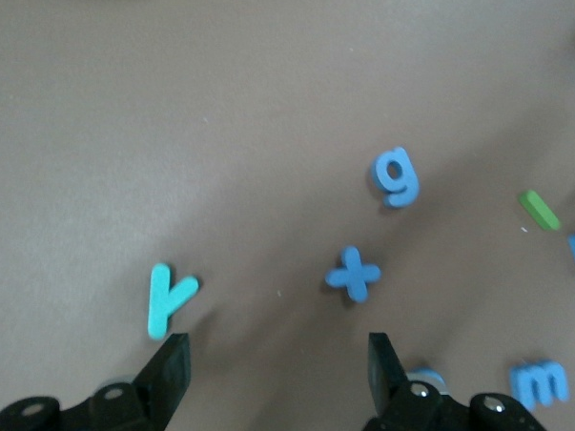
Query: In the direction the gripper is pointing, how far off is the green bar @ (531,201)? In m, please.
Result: 0.084m
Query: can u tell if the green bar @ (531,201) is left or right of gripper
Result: right
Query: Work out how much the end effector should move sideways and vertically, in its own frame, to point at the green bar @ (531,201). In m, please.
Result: 0.162m right and 0.058m up
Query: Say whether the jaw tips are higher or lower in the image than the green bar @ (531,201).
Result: lower
